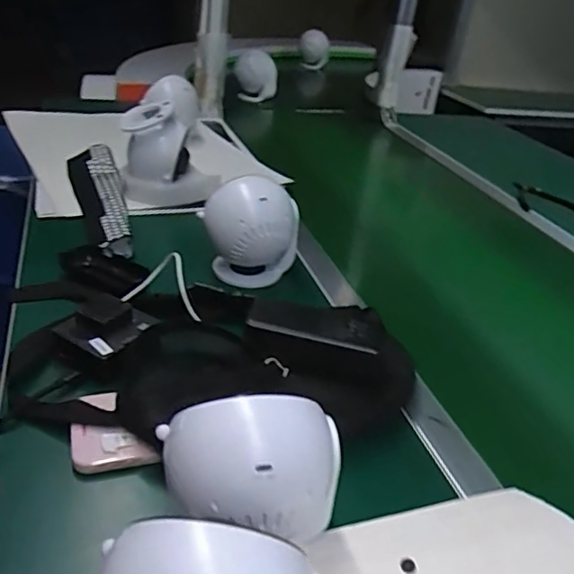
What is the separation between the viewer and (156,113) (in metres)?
0.824

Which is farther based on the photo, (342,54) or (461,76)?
(342,54)

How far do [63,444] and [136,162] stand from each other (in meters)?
0.506

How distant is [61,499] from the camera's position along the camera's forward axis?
1.373 ft

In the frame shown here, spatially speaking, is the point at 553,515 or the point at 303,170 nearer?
the point at 553,515

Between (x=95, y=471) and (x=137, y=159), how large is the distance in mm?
535

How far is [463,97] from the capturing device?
6.594ft

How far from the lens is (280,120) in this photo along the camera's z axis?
60.04 inches

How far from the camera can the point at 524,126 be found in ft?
6.672

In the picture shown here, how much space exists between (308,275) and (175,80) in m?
0.538

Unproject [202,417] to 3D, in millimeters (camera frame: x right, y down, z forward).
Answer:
(-50, 78, 346)

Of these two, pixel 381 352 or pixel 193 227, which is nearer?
pixel 381 352

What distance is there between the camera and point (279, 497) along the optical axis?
0.328 m

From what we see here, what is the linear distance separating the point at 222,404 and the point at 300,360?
0.657ft

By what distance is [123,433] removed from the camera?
459mm

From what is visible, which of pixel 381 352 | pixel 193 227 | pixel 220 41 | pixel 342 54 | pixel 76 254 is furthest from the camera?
pixel 342 54

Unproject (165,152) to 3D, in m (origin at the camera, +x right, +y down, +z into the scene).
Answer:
(-0.175, -0.193, 0.835)

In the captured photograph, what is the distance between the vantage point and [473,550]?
41.5 cm

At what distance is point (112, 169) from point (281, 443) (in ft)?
2.222

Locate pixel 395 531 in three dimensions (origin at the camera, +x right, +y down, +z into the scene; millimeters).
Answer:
(79, 178, 423)

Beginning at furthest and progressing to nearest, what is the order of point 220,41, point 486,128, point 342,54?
1. point 342,54
2. point 486,128
3. point 220,41

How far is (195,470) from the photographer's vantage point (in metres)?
0.332

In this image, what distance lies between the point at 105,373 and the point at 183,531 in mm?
273
